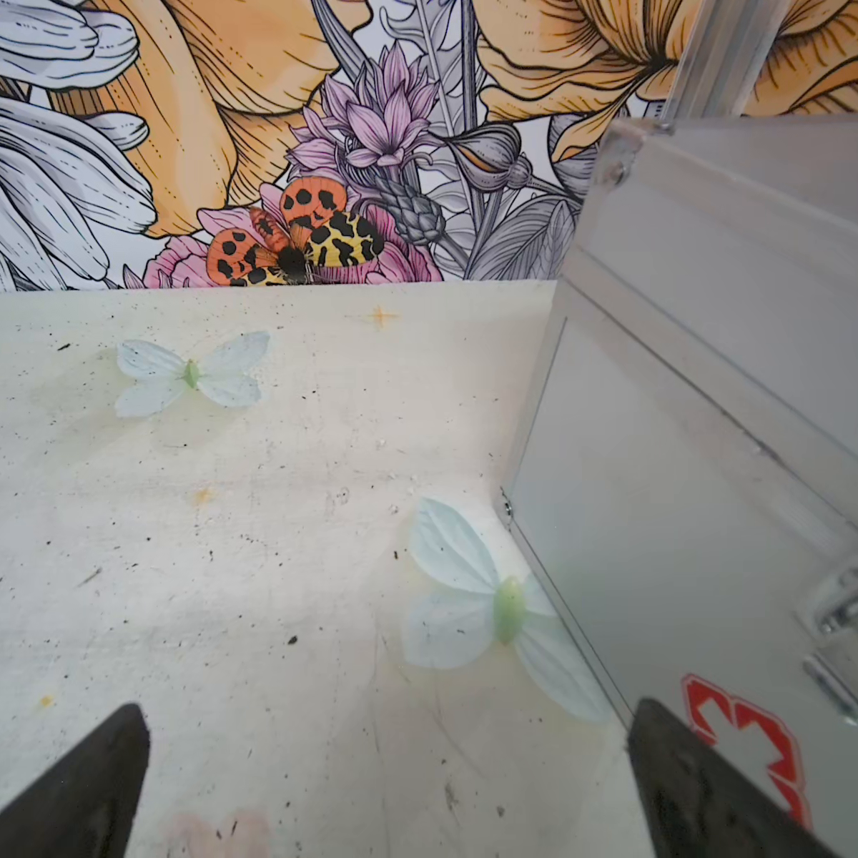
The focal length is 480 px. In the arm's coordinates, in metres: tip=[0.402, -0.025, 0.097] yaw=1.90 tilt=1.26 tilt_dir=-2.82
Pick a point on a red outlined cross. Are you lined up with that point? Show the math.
Red outlined cross: pixel (754, 734)
Spot straight below the gripper: (383, 827)
Offset right in the picture ≈ 0.097 m
Offset up in the picture ≈ 0.010 m
Picture right, in the arm's axes = (cos(yaw), sin(yaw)) = (cos(1.90), sin(1.90)) = (-0.323, 0.946)
Picture up, in the arm's axes = (-sin(yaw), cos(yaw)) = (-0.946, -0.323)
Move = offset right · picture right + offset up · picture up = 0.097 · (-0.323, 0.946) + 0.010 · (-0.946, -0.323) = (-0.041, 0.089) m
New position = tip + move = (0.402, -0.025) + (-0.041, 0.089) = (0.361, 0.064) m
Distance to move = √((-0.041)² + 0.089²) = 0.098 m
Lined up (within 0.02 m)? 0.098 ≥ 0.02, so no
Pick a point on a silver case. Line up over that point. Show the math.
Silver case: pixel (826, 355)
Spot straight below the gripper: (383, 827)
Offset right in the picture ≈ 0.086 m
Offset up in the picture ≈ 0.048 m
Picture right, in the arm's axes = (cos(yaw), sin(yaw)) = (cos(1.90), sin(1.90)) = (-0.323, 0.946)
Picture up, in the arm's axes = (-sin(yaw), cos(yaw)) = (-0.946, -0.323)
Move = offset right · picture right + offset up · picture up = 0.086 · (-0.323, 0.946) + 0.048 · (-0.946, -0.323) = (-0.073, 0.066) m
New position = tip + move = (0.402, -0.025) + (-0.073, 0.066) = (0.329, 0.041) m
Distance to move = √((-0.073)² + 0.066²) = 0.098 m
Already lined up (within 0.02 m)? 0.098 ≥ 0.02, so no
